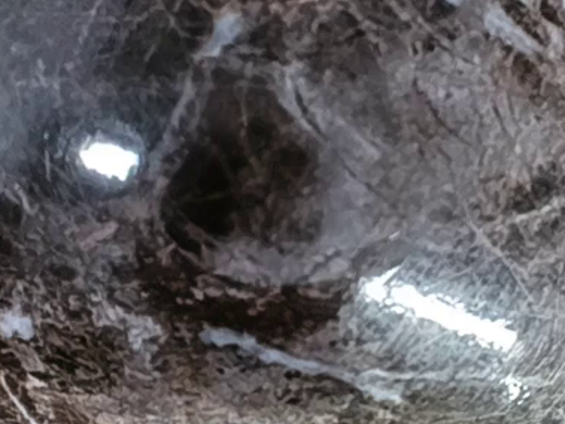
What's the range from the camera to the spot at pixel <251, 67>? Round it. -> About 8 centimeters.
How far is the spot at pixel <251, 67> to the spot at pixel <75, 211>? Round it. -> About 4 centimeters.
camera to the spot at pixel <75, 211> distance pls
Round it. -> About 9 centimeters.
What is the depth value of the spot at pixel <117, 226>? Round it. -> About 9 centimeters.
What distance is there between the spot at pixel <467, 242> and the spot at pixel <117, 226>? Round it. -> About 6 centimeters.
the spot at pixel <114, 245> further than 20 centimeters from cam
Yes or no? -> No.
